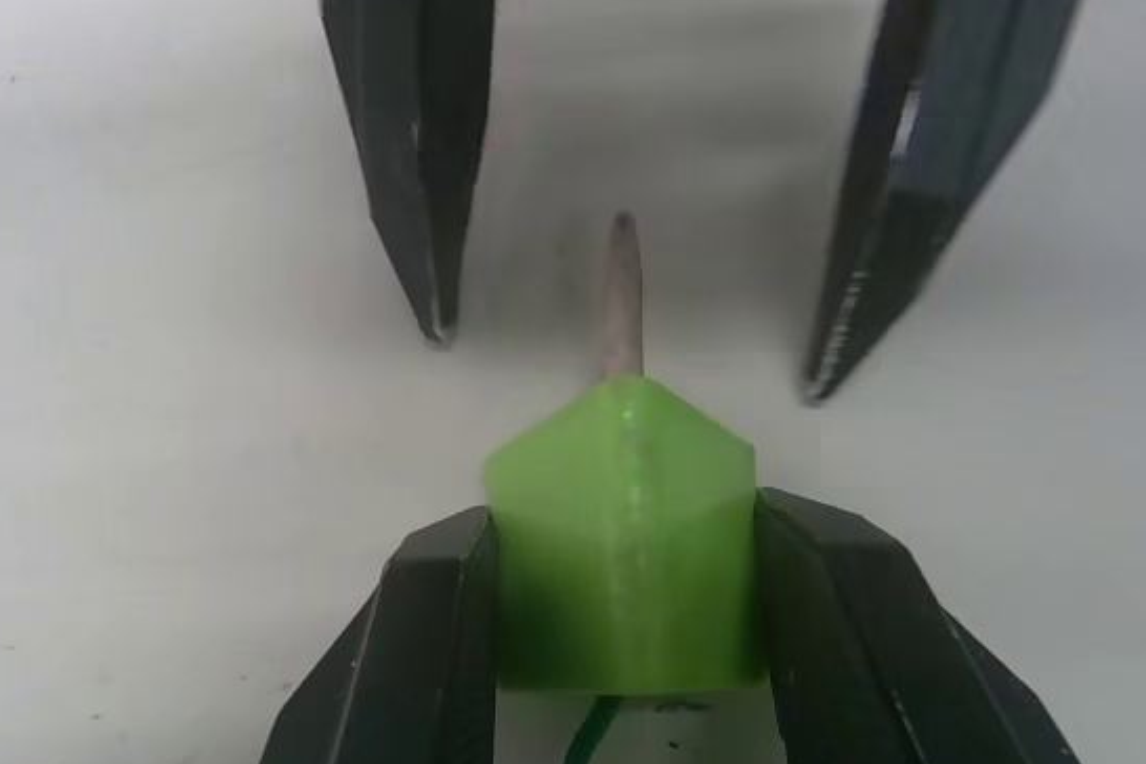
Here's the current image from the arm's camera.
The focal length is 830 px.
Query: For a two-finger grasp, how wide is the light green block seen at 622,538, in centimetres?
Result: 3 cm
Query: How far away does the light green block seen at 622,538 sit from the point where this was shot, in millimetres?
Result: 80 mm
